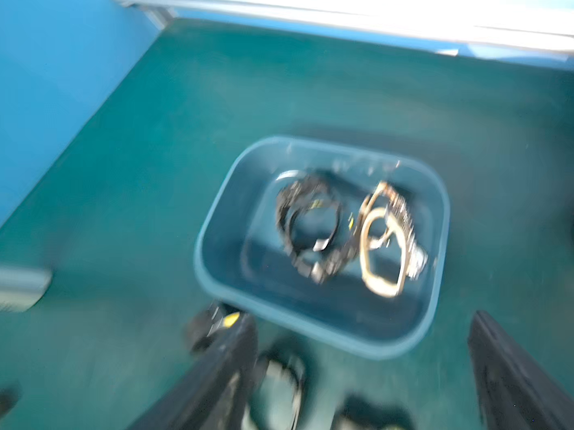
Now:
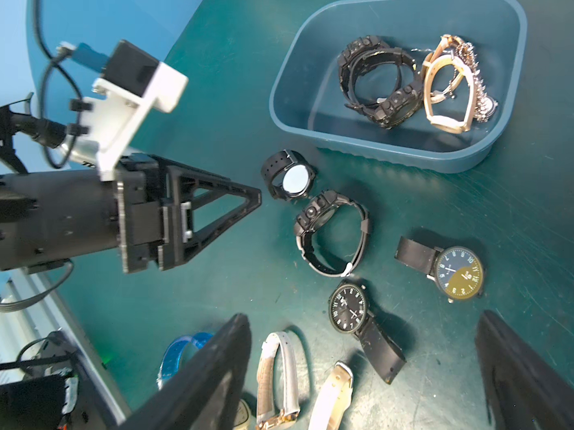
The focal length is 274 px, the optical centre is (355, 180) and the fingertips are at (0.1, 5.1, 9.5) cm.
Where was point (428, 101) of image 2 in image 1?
[364, 256]
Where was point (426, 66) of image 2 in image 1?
[363, 214]
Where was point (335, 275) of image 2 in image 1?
out of view
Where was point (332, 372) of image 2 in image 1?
out of view
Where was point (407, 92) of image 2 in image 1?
[344, 252]
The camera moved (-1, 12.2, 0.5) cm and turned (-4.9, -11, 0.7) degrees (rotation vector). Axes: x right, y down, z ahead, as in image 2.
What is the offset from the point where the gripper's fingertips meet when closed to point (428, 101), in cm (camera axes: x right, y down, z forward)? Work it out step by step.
Same point in image 1: (364, 256)
Lens distortion: small, but non-square pixels can throw off triangulation
Estimated depth ≈ 28.0 cm
Right of the camera ≈ 7.5 cm
Down from the camera ≈ -7.5 cm
Offset = (right, down, depth) - fingertips = (7.5, -7.5, 28.0) - (0.1, 5.1, 9.5) = (7.4, -12.6, 18.5) cm
Between the fingers? no
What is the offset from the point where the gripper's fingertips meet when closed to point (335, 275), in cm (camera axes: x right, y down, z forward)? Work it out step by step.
Same point in image 1: out of view, so can't triangulate
Estimated depth ≈ 26.2 cm
Right of the camera ≈ -1.8 cm
Down from the camera ≈ 8.5 cm
Offset = (right, down, depth) - fingertips = (-1.8, 8.5, 26.2) - (0.1, 5.1, 9.5) = (-1.9, 3.4, 16.7) cm
Between the fingers? no
